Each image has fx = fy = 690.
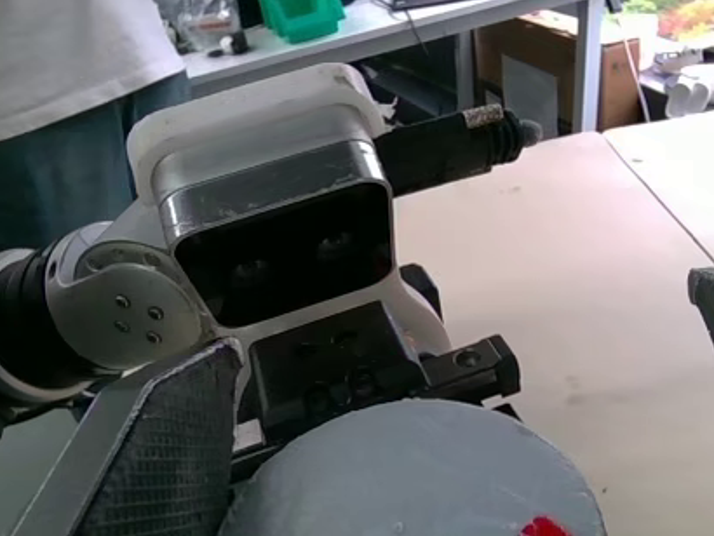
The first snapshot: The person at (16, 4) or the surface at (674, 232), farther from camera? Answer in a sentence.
Comparing the person at (16, 4) with the surface at (674, 232), the object at greater depth is the person at (16, 4).
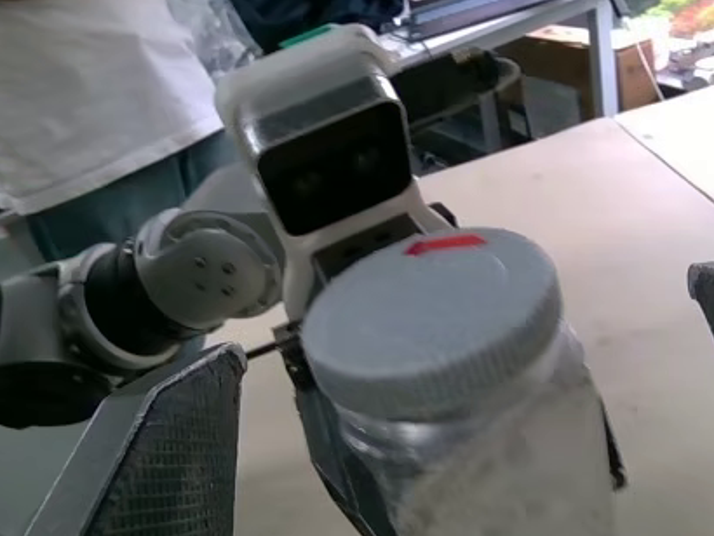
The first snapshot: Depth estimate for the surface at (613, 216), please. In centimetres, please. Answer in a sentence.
As far as I can tell, the surface at (613, 216) is 50.1 cm from the camera.
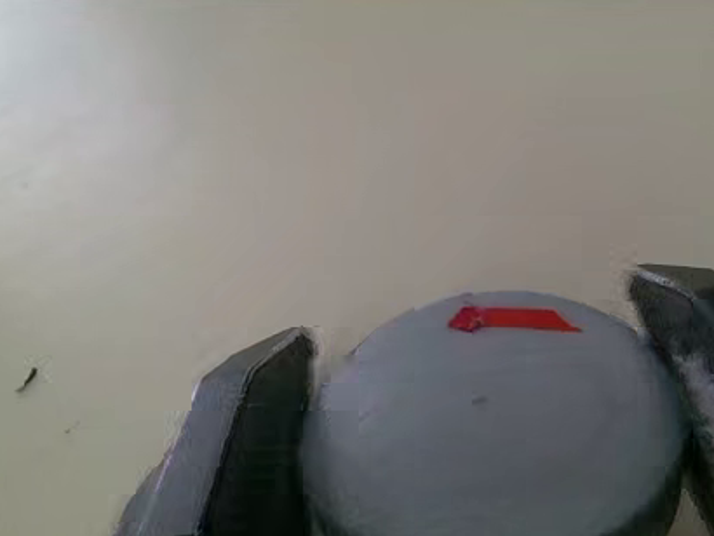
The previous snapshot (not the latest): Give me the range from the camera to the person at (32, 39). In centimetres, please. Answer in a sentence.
The distance from the camera to the person at (32, 39) is 92.0 cm.
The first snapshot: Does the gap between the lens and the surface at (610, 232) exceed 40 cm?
yes
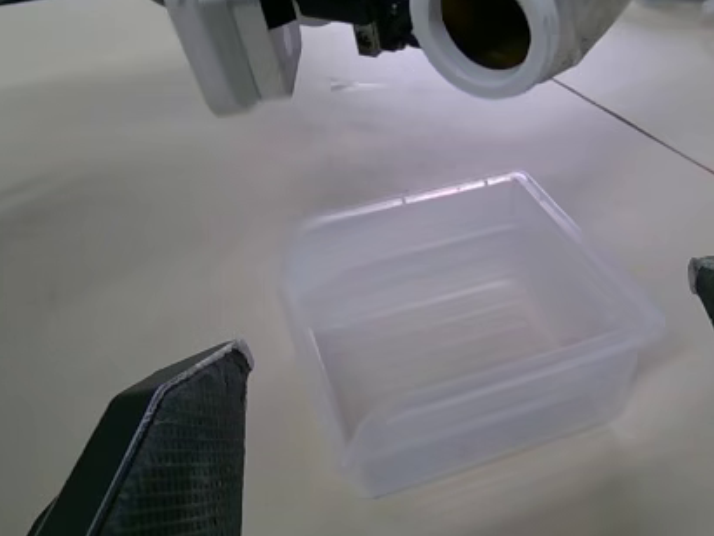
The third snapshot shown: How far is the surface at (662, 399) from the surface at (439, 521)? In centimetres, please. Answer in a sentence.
The distance of the surface at (662, 399) from the surface at (439, 521) is about 3.1 cm.
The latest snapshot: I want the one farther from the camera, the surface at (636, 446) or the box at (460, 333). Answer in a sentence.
From the camera's viewpoint, the farther of the surface at (636, 446) and the box at (460, 333) is the box at (460, 333).
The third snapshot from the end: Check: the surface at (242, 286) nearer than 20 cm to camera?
no
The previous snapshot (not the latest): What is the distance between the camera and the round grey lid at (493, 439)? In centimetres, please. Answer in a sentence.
Relative to the camera, the round grey lid at (493, 439) sits at a depth of 7.6 cm.
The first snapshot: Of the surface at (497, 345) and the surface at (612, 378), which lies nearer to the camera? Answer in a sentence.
The surface at (497, 345) and the surface at (612, 378) differ in depth, and the closer of them is the surface at (497, 345).
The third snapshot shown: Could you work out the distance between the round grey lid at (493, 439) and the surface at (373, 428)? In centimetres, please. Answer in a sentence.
The distance from the round grey lid at (493, 439) to the surface at (373, 428) is 1.5 cm.
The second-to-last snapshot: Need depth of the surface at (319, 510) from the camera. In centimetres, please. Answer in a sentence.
The camera's distance to the surface at (319, 510) comes out to 7.6 cm.
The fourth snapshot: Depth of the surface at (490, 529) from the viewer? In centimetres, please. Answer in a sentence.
The surface at (490, 529) is at a depth of 19.0 cm.
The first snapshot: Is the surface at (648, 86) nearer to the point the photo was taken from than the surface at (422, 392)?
no
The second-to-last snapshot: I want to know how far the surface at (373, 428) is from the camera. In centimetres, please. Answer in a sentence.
The distance from the camera to the surface at (373, 428) is 8.2 cm.
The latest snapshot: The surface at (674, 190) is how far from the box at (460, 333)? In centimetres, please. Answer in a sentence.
The box at (460, 333) and the surface at (674, 190) are 14.6 cm apart.
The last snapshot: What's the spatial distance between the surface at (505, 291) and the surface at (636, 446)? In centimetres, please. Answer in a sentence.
Measured in 3D, the distance from the surface at (505, 291) to the surface at (636, 446) is 8.2 cm.
